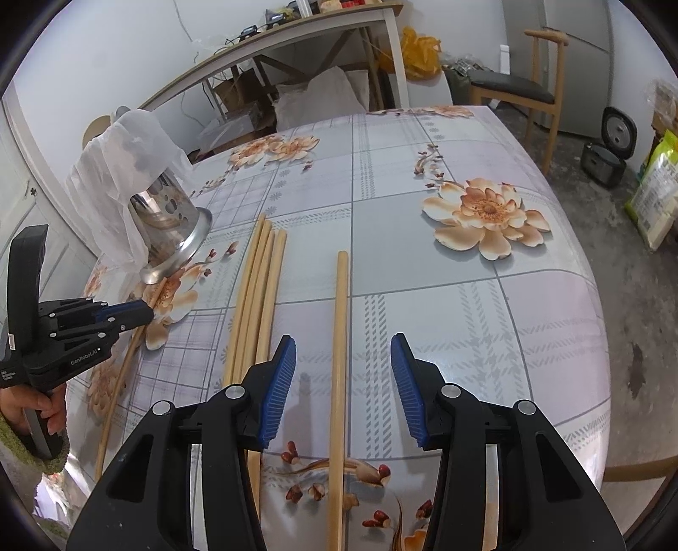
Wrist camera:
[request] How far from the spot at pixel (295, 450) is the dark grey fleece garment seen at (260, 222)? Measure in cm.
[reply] dark grey fleece garment not visible
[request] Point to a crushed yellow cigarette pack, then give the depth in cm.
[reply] not in the image
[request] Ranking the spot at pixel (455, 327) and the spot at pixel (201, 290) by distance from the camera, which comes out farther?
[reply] the spot at pixel (201, 290)
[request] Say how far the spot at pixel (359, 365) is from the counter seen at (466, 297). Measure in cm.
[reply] 7.6 centimetres
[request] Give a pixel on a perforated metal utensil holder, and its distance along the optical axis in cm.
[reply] (170, 229), 21.9 centimetres
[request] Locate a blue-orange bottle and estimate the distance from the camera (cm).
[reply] blue-orange bottle not visible
